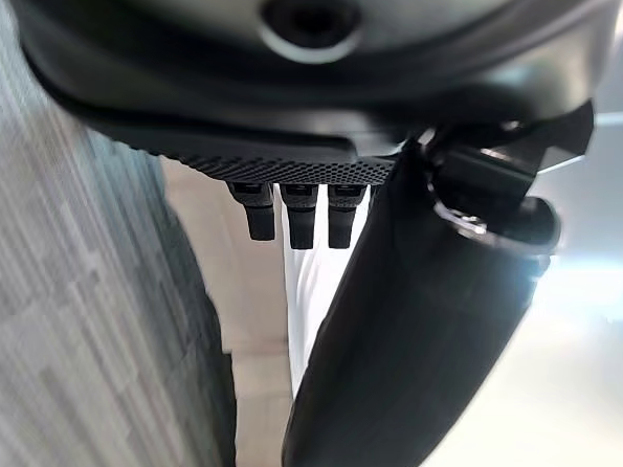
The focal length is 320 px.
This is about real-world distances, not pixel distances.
Please determine how far apart the point at [121, 308] and the point at [14, 180] are.
Approximately 392 mm
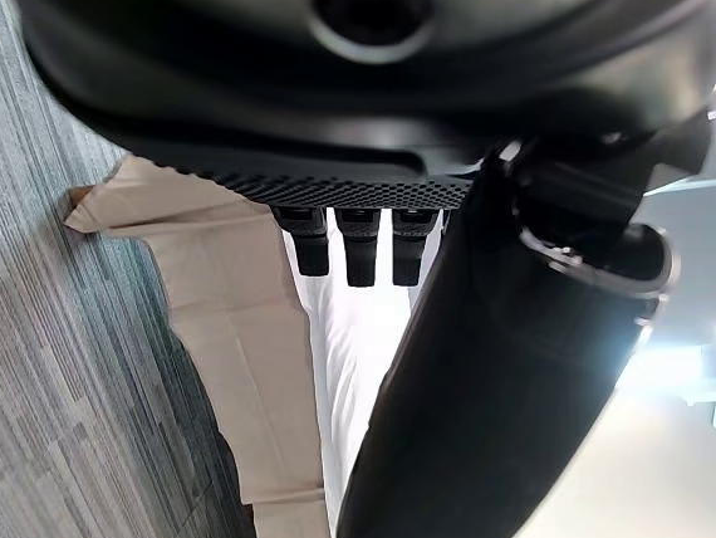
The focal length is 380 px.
Please determine how far apart the point at [317, 410] and the point at [579, 407] are.
Approximately 906 mm
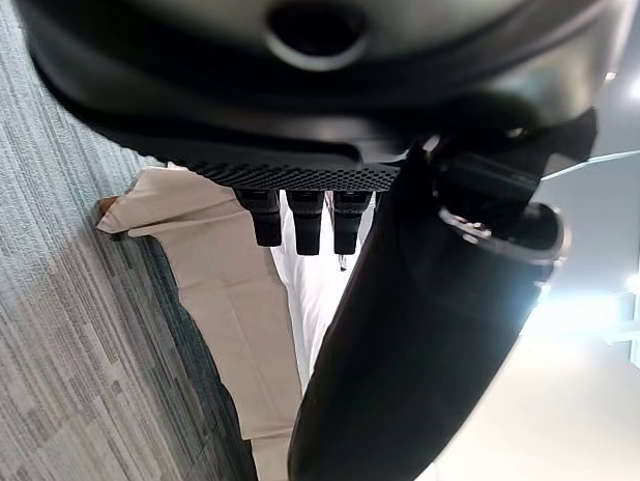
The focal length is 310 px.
Please determine how far apart the point at [54, 444] and the point at [47, 275] are.
Approximately 347 mm
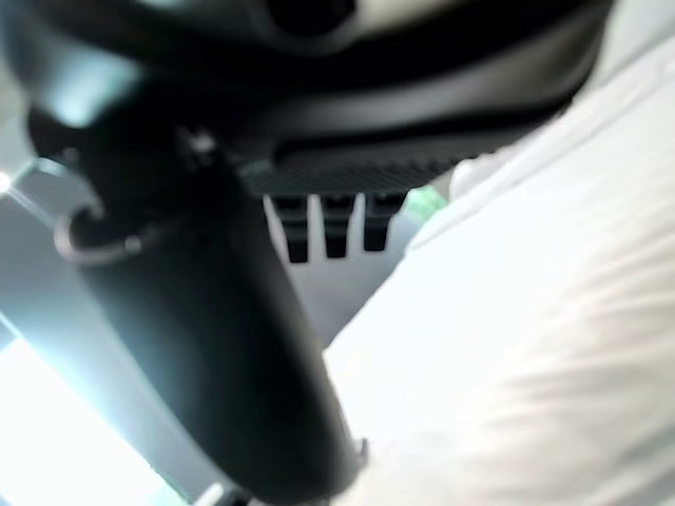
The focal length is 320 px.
Please determine how far apart the point at [349, 186] and the point at [203, 322] are.
Approximately 48 mm
